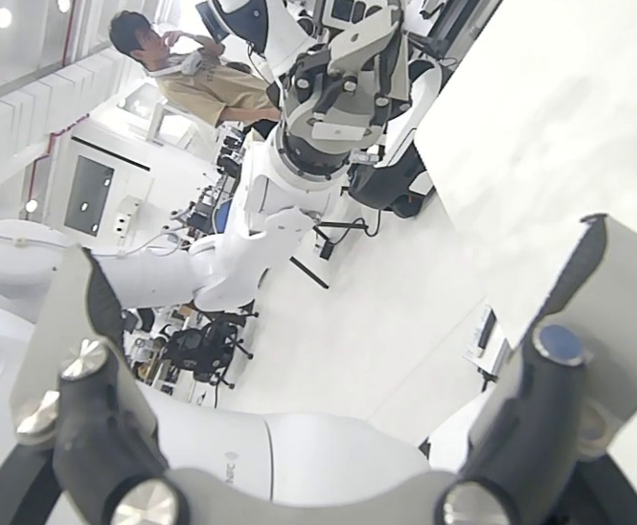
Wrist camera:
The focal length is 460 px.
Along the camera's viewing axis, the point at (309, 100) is 28.8 cm out.
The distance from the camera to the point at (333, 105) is 28.9 cm.
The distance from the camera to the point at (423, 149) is 61.7 cm.
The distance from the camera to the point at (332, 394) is 253.0 cm.
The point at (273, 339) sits 414.4 cm from the camera.
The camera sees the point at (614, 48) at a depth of 33.8 cm.
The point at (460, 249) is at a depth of 179.7 cm.
